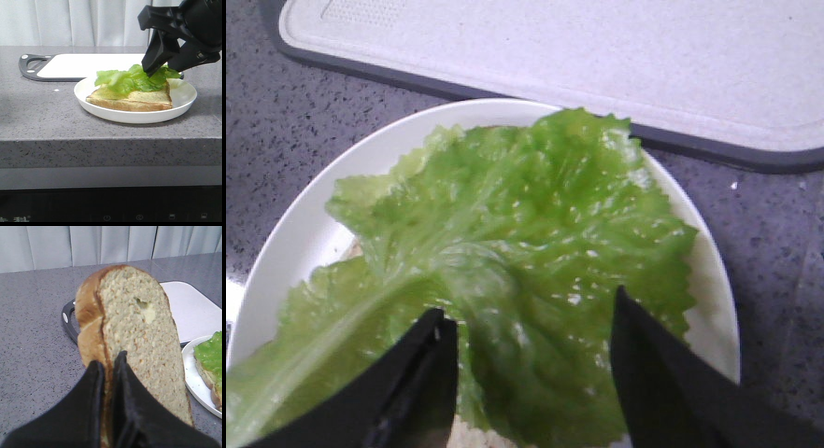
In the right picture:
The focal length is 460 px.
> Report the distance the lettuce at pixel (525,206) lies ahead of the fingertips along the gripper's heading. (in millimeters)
46 mm.
